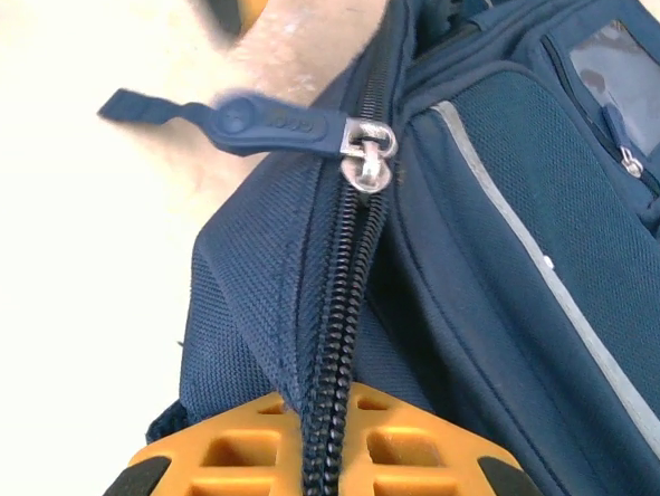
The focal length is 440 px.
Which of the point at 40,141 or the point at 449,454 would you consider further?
the point at 40,141

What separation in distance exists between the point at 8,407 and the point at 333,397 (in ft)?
0.772

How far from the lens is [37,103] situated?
0.274 m

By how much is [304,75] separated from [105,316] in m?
0.207

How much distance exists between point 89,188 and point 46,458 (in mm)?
150

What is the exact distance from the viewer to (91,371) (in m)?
0.233

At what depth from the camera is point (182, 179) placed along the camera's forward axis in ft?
0.899

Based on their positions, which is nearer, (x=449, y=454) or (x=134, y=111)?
(x=449, y=454)

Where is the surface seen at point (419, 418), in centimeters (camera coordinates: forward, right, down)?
(7.5, 1.5, 2.9)

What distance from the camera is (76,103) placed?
27.8cm

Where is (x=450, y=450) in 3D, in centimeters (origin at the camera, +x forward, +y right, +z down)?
(6.5, 1.8, 3.0)

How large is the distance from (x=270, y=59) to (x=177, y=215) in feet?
0.438

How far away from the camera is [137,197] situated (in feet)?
0.874

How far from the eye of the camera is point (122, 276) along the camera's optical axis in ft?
0.823

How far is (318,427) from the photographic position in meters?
0.064

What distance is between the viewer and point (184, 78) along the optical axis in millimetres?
296

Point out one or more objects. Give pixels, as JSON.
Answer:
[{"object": "backpack", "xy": [503, 204]}]

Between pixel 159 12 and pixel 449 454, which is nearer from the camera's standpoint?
pixel 449 454
